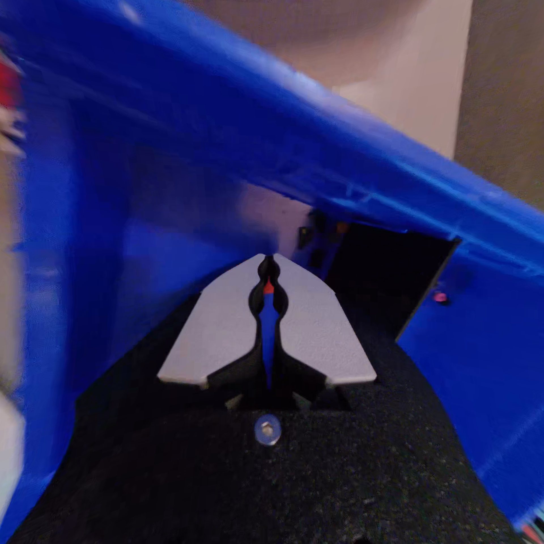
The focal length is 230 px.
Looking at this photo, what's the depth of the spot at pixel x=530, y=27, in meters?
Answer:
0.132 m
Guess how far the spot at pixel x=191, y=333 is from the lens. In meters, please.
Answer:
0.077 m
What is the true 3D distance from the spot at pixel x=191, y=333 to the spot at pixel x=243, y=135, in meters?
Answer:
0.063 m
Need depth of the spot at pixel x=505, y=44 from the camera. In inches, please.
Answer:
5.2 in
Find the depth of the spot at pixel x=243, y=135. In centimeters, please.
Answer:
6.2 cm
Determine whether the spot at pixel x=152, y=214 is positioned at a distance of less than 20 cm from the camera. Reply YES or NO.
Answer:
YES
